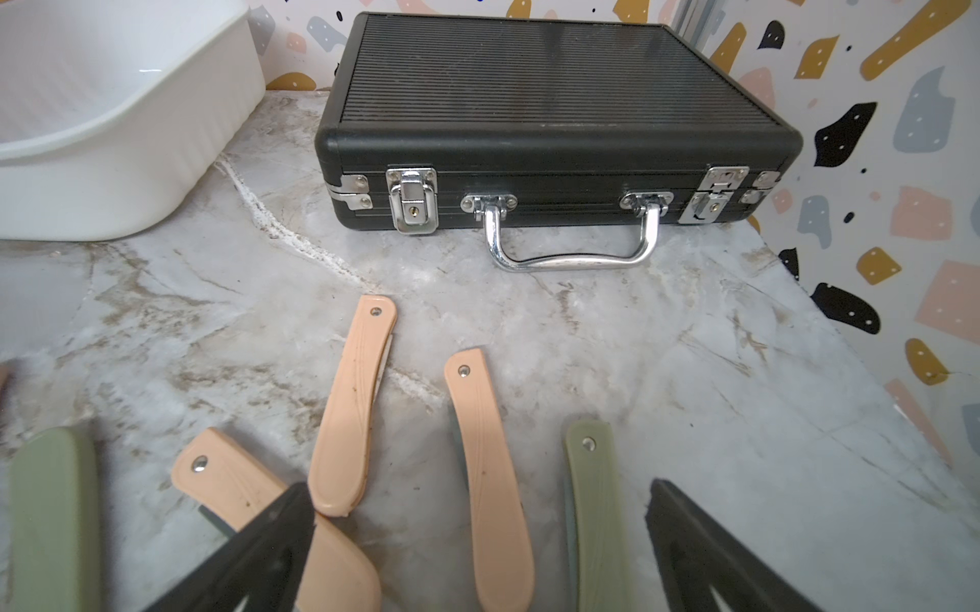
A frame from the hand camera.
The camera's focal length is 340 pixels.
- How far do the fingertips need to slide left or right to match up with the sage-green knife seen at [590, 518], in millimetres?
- 41 millimetres to the right
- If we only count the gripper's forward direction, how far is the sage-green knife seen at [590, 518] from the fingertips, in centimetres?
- 2.4 centimetres
